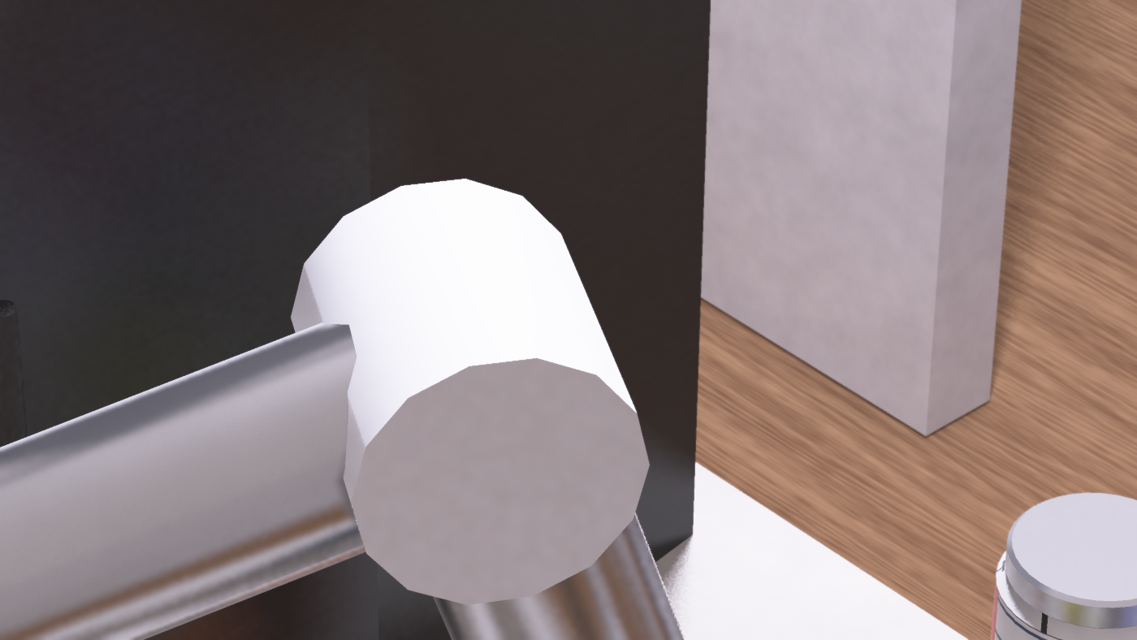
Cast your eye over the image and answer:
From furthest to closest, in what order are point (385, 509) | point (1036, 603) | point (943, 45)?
point (943, 45), point (1036, 603), point (385, 509)

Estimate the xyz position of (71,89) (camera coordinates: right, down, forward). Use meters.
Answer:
(-0.187, -0.086, 1.665)

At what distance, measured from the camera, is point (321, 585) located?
1.90m

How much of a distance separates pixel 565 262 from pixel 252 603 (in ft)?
1.14

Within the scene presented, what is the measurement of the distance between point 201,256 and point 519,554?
271mm

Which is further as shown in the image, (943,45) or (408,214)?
(943,45)

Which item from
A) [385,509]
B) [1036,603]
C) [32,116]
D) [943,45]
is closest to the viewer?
[385,509]

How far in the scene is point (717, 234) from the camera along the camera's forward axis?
3900 millimetres

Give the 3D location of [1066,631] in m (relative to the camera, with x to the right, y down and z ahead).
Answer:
(0.211, 0.132, 1.882)

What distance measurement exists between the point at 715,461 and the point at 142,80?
2.10m

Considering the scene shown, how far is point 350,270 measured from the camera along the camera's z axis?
1.56 m

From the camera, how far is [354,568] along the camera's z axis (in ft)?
6.27

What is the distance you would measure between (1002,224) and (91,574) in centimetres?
228.2

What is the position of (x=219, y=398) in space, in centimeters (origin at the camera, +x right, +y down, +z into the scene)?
(-12.0, 2.7, 153.0)

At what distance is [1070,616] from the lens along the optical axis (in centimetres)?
187.8

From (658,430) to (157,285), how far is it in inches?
15.47

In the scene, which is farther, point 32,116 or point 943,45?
point 943,45

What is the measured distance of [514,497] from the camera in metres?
1.53

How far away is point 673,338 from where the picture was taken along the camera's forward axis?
2.05 m

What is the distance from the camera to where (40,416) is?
5.679 ft

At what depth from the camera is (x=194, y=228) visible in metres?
1.75

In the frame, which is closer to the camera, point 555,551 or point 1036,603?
point 555,551

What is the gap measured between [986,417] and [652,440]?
1.77 m
